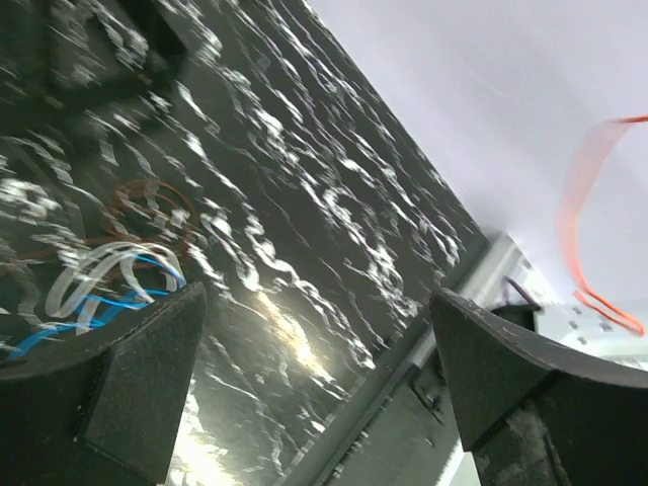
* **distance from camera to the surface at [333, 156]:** 60.8 centimetres.
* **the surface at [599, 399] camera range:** 6.2 centimetres.
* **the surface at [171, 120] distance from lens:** 48.5 centimetres.
